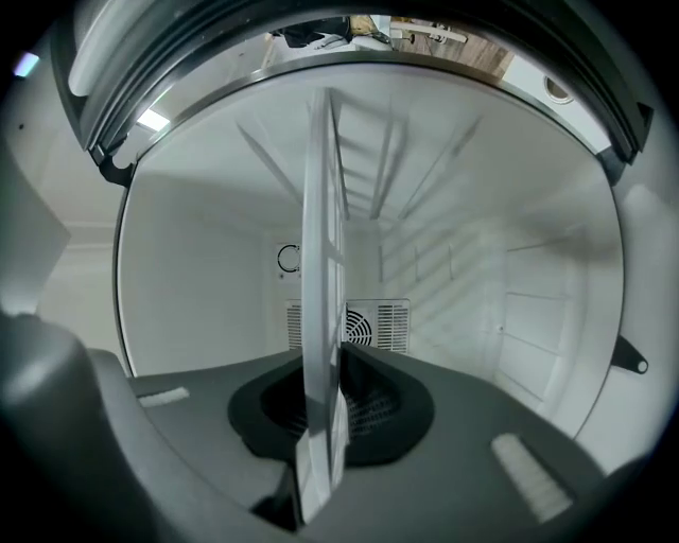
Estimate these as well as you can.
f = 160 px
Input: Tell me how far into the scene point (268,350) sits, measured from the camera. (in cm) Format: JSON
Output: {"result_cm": 24.7}
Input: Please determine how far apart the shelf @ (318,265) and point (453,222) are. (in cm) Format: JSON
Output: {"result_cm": 24.9}
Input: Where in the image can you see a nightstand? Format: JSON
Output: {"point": null}
